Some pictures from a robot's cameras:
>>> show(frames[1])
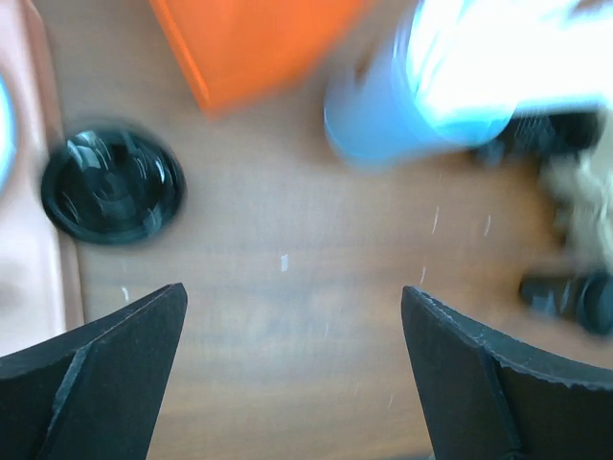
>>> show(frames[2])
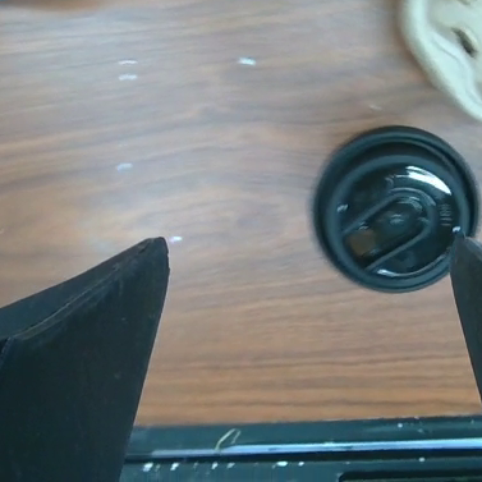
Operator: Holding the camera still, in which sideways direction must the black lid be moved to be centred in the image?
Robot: Left.
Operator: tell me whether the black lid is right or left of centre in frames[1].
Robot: Left.
